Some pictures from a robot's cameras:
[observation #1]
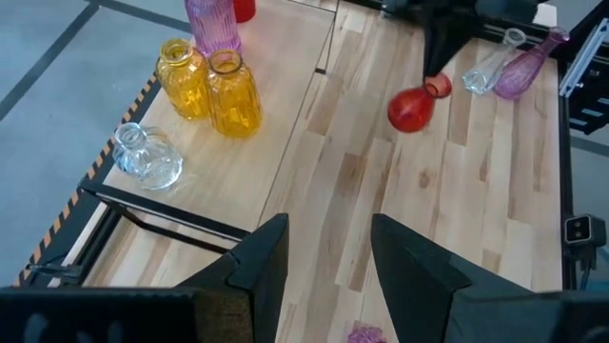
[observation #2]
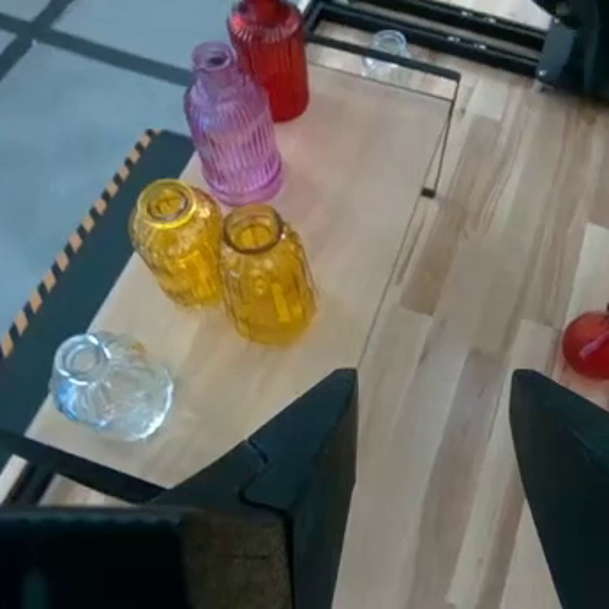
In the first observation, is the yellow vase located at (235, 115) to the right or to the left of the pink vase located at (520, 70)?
left
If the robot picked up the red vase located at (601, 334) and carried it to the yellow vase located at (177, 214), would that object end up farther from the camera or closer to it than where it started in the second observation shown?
closer
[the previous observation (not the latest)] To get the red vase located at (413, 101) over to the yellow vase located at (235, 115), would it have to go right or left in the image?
left
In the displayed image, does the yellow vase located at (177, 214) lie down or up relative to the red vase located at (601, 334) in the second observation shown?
up
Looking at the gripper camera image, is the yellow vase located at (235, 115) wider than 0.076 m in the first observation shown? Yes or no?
No
